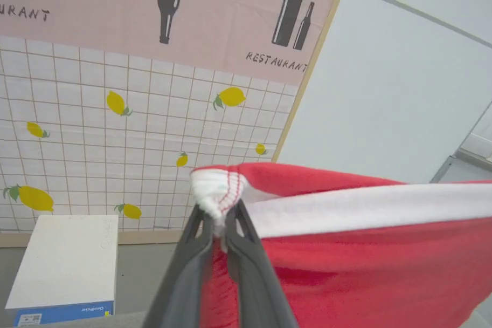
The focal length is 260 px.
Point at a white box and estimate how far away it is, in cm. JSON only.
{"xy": [68, 259], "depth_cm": 65.3}
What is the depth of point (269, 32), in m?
0.605
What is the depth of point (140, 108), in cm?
63.1
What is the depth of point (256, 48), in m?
0.618
